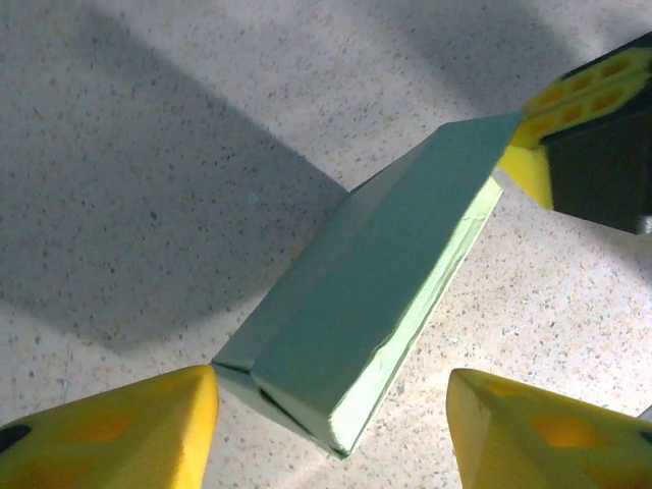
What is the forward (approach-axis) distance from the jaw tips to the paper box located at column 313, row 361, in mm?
Around 27 mm forward.
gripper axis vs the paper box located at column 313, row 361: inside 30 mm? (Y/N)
Y
